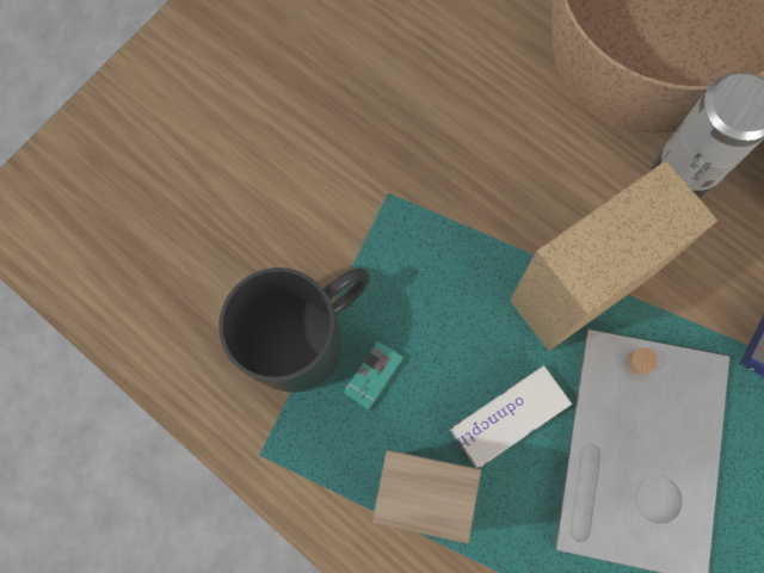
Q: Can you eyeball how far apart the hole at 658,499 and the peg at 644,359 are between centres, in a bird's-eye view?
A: ~0.11 m
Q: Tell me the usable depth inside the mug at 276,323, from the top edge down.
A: ~0.09 m
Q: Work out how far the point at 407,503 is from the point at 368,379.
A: ~0.14 m
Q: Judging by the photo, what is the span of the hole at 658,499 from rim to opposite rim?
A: ~0.04 m
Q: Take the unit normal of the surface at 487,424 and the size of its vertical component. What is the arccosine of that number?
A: ~0°
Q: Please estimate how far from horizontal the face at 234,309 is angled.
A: ~90°
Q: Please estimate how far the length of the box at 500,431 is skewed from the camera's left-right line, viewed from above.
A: ~33°
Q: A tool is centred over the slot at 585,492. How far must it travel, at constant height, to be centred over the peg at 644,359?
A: ~0.11 m
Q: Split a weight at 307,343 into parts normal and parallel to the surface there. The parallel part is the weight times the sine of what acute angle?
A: ~0°
